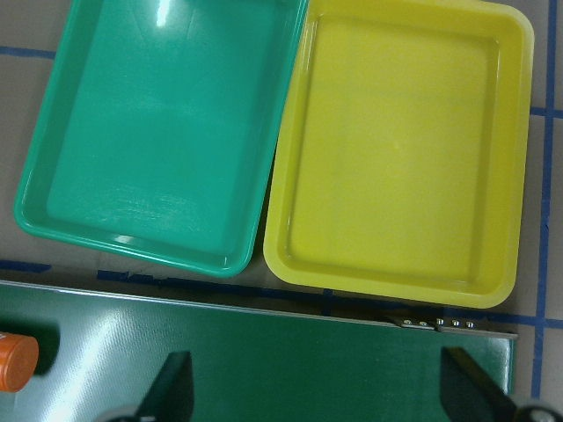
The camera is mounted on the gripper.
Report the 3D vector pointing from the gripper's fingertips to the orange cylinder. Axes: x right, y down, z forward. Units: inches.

(-9.2, 2.3, 7.1)

